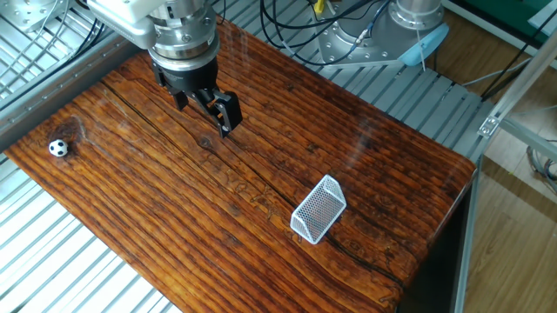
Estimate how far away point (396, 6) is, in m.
0.832
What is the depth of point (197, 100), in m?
0.562
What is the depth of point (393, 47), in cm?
89.8
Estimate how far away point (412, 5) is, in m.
0.790
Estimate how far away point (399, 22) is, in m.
0.836
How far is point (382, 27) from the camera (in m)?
0.897
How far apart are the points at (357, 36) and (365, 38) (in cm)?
2.1
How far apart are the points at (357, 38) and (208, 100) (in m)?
0.563
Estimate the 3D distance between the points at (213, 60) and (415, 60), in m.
0.534
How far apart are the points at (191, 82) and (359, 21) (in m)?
0.561
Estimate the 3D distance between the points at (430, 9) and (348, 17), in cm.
22.1
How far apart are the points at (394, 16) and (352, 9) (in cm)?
12.7
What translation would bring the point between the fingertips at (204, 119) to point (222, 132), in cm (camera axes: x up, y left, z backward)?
-2.3, -3.4, 3.2
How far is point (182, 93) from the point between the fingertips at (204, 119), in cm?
5.3
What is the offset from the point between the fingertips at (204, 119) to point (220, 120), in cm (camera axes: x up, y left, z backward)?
-0.7, -3.6, 6.3
